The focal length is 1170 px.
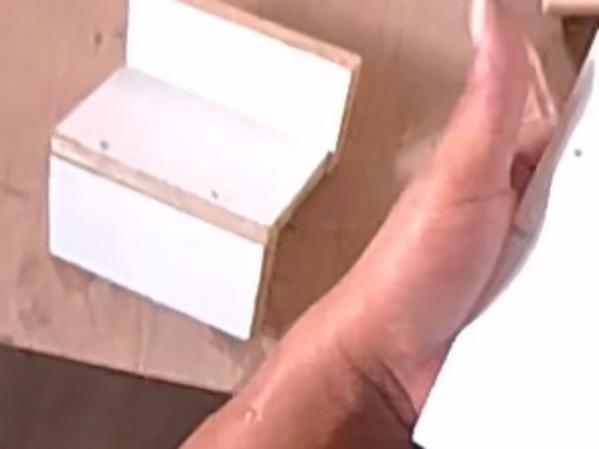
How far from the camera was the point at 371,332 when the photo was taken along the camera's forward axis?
38.3cm

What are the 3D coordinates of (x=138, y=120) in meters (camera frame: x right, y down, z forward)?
(-0.096, -0.062, 0.712)

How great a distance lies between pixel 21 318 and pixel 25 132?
0.12 metres

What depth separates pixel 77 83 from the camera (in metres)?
0.78

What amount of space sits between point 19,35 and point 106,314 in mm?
196

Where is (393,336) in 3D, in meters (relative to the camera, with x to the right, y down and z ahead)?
(0.031, 0.037, 0.382)

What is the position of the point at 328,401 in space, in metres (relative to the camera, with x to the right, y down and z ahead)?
(0.010, 0.059, 0.387)

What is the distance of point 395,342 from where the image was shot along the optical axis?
382mm

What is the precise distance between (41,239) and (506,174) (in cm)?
46.8

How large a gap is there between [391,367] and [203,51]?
0.37 meters

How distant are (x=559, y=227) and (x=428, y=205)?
0.138 feet

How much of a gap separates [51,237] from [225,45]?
0.551 ft

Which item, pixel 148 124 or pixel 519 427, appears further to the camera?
pixel 148 124

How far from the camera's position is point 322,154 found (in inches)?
27.96

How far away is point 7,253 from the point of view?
775mm

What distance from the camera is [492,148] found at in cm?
36.0

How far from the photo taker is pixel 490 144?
1.178ft

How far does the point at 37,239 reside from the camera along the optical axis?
77.0cm

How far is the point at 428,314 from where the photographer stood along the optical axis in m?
0.38
